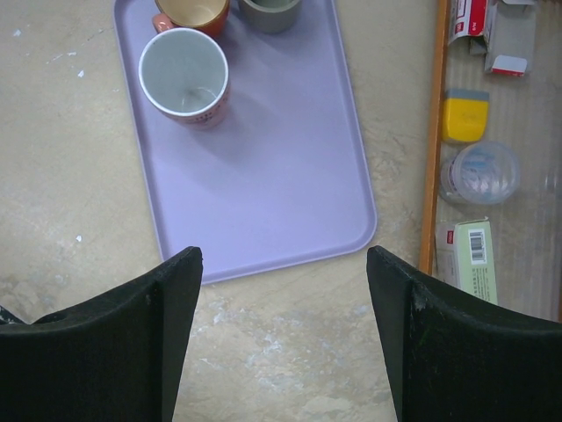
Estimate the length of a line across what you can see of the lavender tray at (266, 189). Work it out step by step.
Physical size ≈ 22.3 cm
Opposite edges: (139, 146), (353, 103)
Apparent size = √((353 − 139)² + (146 − 103)²) = 218 px
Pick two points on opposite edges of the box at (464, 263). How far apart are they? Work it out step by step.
Physical size ≈ 5.1 cm
Opposite edges: (438, 266), (494, 261)
Apparent size = √((494 − 438)² + (266 − 261)²) = 56 px
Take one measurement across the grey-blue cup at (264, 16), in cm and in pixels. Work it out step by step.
Physical size ≈ 4.9 cm
Opposite edges: (245, 16), (297, 16)
Apparent size = 297 − 245 = 52 px
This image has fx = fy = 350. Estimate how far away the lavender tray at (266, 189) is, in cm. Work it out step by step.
Depth = focal length × physical size ÷ apparent size = 350 × 22.3 ÷ 218 = 35.8 cm
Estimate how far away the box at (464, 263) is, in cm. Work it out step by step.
Depth = focal length × physical size ÷ apparent size = 350 × 5.1 ÷ 56 = 31.9 cm
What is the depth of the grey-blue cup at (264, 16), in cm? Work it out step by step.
Depth = focal length × physical size ÷ apparent size = 350 × 4.9 ÷ 52 = 33.0 cm
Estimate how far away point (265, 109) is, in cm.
35.7
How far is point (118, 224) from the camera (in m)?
0.346
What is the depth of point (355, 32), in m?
0.367
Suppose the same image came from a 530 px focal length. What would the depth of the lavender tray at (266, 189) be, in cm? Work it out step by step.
Depth = focal length × physical size ÷ apparent size = 530 × 22.3 ÷ 218 = 54.2 cm
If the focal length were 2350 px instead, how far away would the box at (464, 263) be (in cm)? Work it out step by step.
Depth = focal length × physical size ÷ apparent size = 2350 × 5.1 ÷ 56 = 214.0 cm
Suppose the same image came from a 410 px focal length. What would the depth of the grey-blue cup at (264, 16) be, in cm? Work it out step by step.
Depth = focal length × physical size ÷ apparent size = 410 × 4.9 ÷ 52 = 38.6 cm
